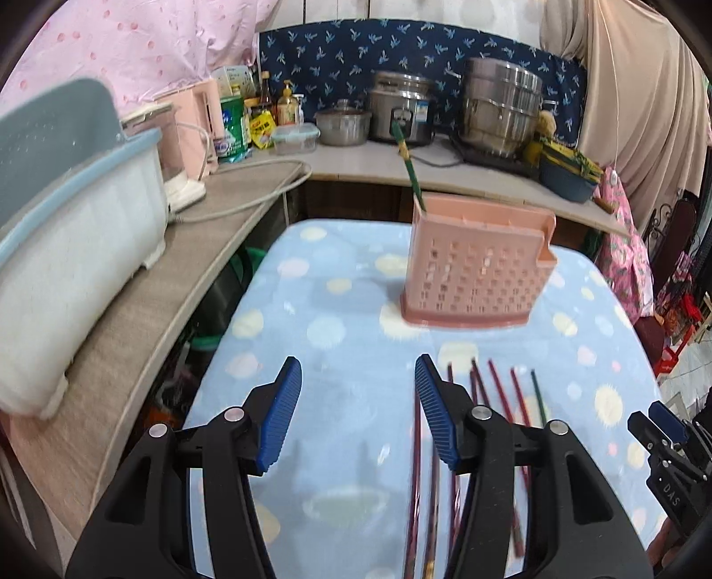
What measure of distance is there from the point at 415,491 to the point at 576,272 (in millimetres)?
509

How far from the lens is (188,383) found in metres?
0.472

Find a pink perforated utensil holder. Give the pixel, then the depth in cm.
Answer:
(475, 271), 27.5 cm

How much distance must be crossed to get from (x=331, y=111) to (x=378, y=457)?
0.917m

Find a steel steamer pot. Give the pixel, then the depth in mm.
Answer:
(503, 107), 592 mm

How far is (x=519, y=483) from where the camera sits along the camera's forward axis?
0.605 ft

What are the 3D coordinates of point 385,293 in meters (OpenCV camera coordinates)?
(0.039, 0.006, 0.379)

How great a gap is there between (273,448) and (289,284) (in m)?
0.328

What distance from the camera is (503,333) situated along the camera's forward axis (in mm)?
322

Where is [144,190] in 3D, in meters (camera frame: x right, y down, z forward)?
(-0.266, -0.122, 0.249)

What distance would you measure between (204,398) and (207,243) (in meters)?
0.221

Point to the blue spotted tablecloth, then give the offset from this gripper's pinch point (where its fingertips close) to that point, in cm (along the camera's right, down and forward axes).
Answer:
(337,311), offset (-2.4, -0.5, 22.2)

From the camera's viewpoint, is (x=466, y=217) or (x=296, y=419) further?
(x=466, y=217)

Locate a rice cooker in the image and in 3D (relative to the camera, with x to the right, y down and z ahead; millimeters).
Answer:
(403, 112), at (150, -572, 745)

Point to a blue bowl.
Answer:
[565,178]

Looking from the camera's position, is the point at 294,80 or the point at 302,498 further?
the point at 294,80

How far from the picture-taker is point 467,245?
9.98 inches

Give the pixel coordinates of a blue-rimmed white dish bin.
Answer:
(76, 249)

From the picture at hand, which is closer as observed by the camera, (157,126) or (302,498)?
(302,498)

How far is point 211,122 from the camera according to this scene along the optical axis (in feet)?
1.577

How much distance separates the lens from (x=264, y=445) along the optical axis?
0.067 meters

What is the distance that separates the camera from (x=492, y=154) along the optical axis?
727 millimetres

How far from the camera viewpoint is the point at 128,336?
0.227m
